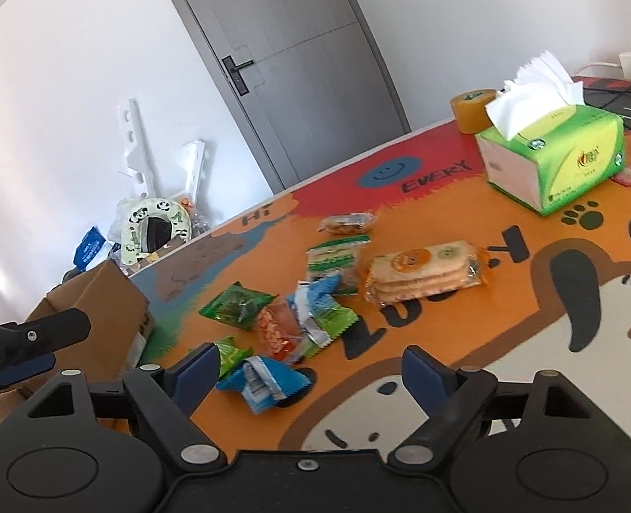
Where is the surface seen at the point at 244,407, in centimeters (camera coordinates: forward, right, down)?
(24.5, -5.1, 10.9)

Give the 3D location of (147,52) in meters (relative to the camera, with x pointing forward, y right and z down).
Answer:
(1.534, -0.866, -1.066)

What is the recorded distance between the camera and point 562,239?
0.238 metres

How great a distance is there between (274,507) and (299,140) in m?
1.965

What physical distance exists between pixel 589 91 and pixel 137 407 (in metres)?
0.707

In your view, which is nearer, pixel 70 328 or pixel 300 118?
pixel 70 328

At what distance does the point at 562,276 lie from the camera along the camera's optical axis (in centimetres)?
21.2

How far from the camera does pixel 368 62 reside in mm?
1753

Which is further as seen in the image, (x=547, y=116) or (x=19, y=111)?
(x=19, y=111)

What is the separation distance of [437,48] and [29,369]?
1.453m

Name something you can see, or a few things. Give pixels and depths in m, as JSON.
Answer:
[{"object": "tissue box", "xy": [554, 158], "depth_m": 0.239}, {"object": "cracker pack", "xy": [425, 268], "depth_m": 0.251}]

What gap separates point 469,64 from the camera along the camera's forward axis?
3.348 ft

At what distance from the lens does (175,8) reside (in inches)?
57.47

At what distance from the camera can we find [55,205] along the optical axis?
5.846 ft

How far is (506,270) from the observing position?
0.803ft

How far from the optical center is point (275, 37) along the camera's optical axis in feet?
5.338

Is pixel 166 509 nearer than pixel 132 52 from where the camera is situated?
Yes

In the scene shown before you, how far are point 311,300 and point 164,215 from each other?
5.179ft
